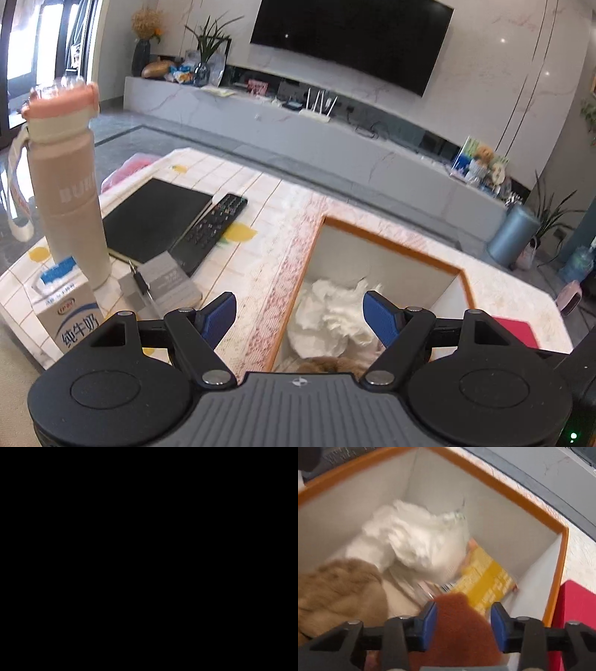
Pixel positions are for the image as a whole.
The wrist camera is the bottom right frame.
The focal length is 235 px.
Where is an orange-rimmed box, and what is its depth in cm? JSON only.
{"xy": [485, 497], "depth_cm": 26.3}
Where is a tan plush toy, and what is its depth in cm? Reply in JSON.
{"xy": [329, 591], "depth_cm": 15.6}
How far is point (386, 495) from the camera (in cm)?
27.0
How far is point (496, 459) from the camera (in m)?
1.514
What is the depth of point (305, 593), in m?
0.147
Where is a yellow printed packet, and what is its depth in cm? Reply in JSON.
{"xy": [485, 581], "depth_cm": 24.6}
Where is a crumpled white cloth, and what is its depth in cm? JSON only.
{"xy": [419, 538], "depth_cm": 23.3}
